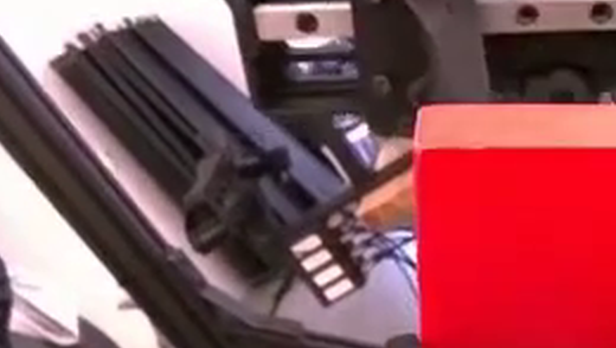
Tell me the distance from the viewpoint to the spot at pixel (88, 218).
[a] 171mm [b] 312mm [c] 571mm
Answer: [c]
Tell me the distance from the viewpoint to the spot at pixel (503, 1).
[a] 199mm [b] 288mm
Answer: [a]
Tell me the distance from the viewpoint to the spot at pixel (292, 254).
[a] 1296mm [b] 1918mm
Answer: [b]
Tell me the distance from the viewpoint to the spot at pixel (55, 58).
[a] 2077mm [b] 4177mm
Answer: [b]
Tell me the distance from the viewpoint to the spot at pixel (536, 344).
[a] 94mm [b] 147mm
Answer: [a]
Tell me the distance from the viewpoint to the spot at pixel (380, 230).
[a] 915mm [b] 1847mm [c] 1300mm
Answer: [b]
